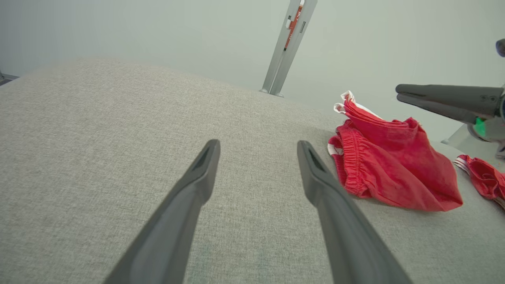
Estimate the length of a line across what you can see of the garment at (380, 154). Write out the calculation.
Actual size ≈ 17.1 cm
Opposite edges: (334, 135), (457, 188)
Apparent size = √((457 - 334)² + (188 - 135)²) = 134 px
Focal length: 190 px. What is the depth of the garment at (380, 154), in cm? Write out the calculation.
Distance from the camera = focal length · actual size / apparent size = 190 · 17.1 / 134 = 24.2 cm
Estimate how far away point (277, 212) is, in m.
0.197
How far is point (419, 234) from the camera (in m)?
0.222
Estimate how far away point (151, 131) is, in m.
0.235
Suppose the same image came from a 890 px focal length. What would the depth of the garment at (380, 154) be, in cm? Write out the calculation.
Distance from the camera = focal length · actual size / apparent size = 890 · 17.1 / 134 = 113.6 cm
